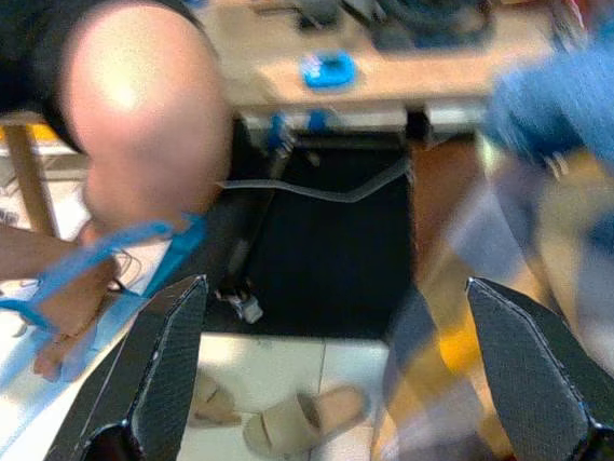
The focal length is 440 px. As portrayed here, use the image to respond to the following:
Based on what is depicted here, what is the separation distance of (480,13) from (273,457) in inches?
34.16

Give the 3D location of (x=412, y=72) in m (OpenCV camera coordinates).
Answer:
(0.129, -0.192, 0.529)

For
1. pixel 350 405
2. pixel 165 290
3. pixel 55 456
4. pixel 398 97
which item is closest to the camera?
pixel 55 456

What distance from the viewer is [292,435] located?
89.5cm

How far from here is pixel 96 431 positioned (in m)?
0.064

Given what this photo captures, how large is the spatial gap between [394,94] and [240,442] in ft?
2.632

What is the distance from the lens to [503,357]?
9.3 cm

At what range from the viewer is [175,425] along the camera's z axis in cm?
8.1

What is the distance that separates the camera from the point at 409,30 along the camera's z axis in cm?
56.6

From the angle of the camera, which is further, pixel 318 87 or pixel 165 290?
pixel 318 87

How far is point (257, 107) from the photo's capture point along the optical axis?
1.756ft

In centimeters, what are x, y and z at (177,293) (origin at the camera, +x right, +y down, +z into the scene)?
(-2.9, 1.4, 9.6)

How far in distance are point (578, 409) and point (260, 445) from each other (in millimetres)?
951

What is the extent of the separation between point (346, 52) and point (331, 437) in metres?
0.753

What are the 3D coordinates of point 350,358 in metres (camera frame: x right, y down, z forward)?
(0.105, 0.309, 1.046)

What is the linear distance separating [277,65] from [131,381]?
0.585 meters

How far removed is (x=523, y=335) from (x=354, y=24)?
27.14 inches

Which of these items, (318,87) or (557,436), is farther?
(318,87)

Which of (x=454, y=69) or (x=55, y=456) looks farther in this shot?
(x=454, y=69)

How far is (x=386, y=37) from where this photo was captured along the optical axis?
22.75 inches

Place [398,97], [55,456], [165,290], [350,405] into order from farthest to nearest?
[350,405]
[398,97]
[165,290]
[55,456]

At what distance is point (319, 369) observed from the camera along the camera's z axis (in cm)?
104.6

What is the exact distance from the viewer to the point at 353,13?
0.692 meters
